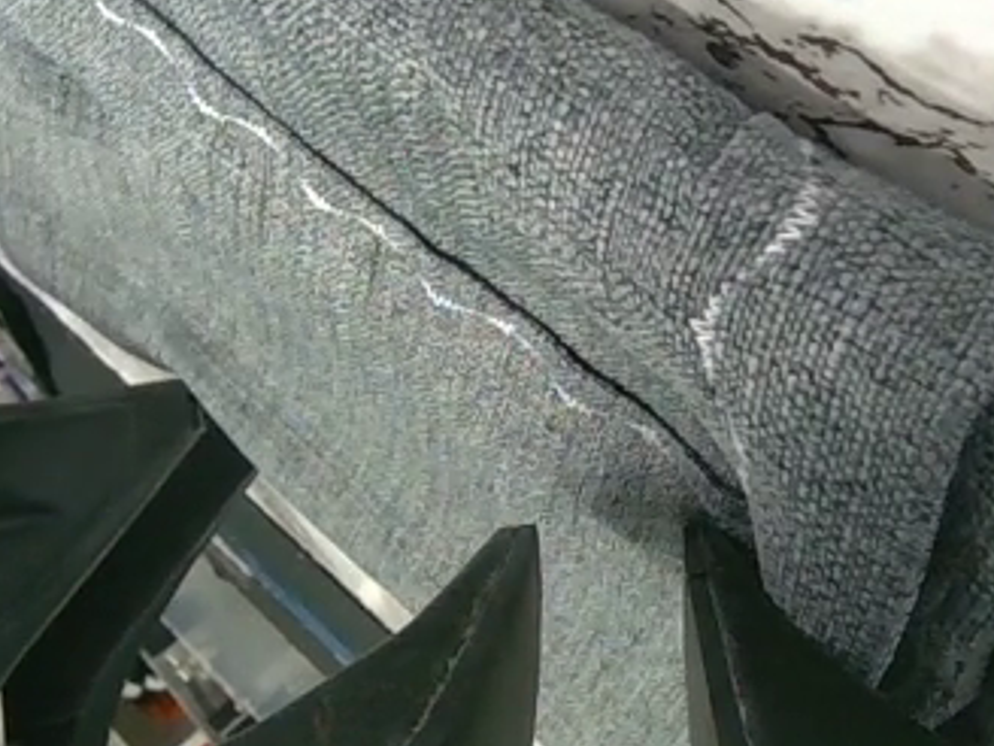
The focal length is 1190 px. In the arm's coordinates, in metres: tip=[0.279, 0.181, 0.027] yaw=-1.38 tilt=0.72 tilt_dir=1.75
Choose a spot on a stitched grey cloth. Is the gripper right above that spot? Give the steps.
Stitched grey cloth: at (486, 271)
Where the gripper would land: (653, 514)
Offset right in the image ≈ -0.025 m
Offset up in the image ≈ 0.027 m
Image right, in the arm's axes = (cos(yaw), sin(yaw)) = (cos(-1.38), sin(-1.38)) = (0.190, -0.982)
Image up, in the arm's axes = (-sin(yaw), cos(yaw)) = (0.982, 0.190)
Move = offset right · image right + offset up · image up = -0.025 · (0.190, -0.982) + 0.027 · (0.982, 0.190) = (0.022, 0.030) m
New position = tip + move = (0.279, 0.181) + (0.022, 0.030) = (0.301, 0.211) m
Distance to move = √(0.022² + 0.030²) = 0.037 m
Lined up (within 0.02 m)? 0.037 ≥ 0.02, so no
